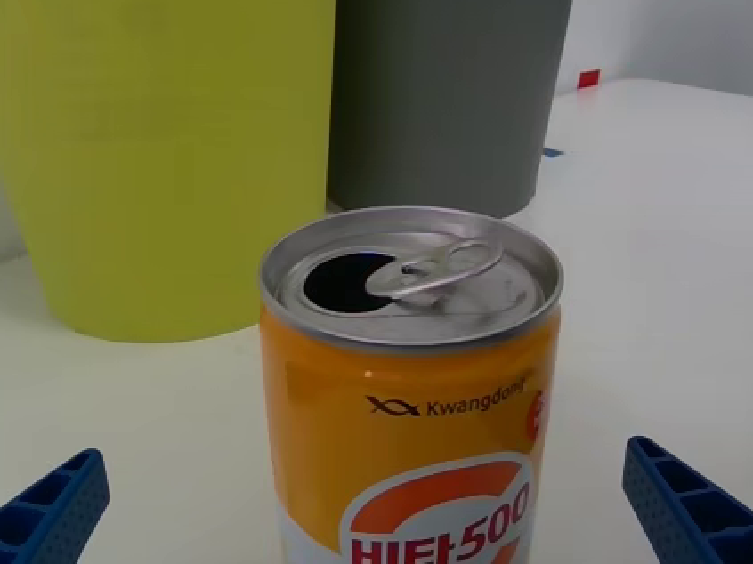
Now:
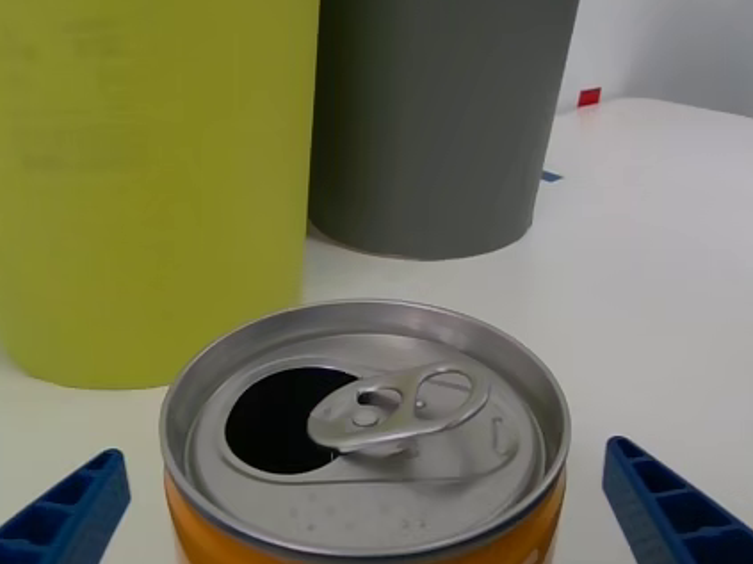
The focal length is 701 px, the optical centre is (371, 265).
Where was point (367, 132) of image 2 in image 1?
[380, 108]
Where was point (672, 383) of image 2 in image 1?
[664, 328]
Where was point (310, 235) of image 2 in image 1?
[329, 205]
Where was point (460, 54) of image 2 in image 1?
[466, 32]
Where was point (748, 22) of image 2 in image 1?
[742, 4]
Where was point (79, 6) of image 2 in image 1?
out of view
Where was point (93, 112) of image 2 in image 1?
[142, 84]
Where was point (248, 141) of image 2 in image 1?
[277, 111]
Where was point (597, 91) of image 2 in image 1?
[596, 73]
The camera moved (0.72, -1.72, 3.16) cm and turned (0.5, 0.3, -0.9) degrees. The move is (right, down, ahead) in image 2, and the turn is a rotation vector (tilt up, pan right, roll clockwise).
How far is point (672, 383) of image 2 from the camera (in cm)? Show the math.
Same point in image 1: (664, 328)
Lens distortion: small
Corrected for the turn = (664, 328) rotated by (-0.5, -0.3, 0.9) degrees = (659, 339)
Parallax in y = 339 - 383 = -44 px
Pixels from centre = 339 - 265 = 74 px
Depth = (focal length · move down - pixels from centre · move ahead) / parallax = (701 · (-1.72) - 74 · 3.16) / (-44) = (-1205.72 - 233.84) / (-44) = -1439.56 / (-44) = 32.7 cm
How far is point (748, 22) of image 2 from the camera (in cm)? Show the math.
Same point in image 1: (742, 4)
Lens distortion: small
Corrected for the turn = (742, 4) rotated by (-0.5, -0.3, 0.9) degrees = (740, 17)
Parallax in x = 740 - 748 = -8 px, too small to triangulate
Estimated depth ≈ 90.0 cm
